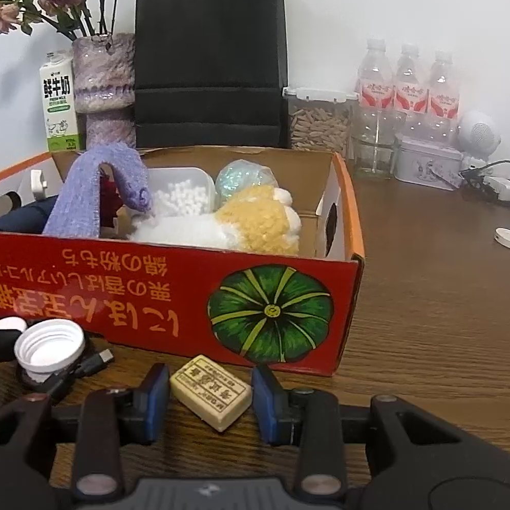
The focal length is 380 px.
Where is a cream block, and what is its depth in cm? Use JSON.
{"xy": [211, 391], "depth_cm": 15.5}
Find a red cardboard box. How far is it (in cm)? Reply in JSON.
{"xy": [128, 276], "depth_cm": 18.3}
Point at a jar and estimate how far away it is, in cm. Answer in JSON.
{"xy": [317, 123], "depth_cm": 53.3}
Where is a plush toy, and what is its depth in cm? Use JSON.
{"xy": [251, 220], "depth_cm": 23.2}
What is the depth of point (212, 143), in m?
0.591
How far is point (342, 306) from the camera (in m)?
0.163
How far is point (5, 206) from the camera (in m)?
0.338
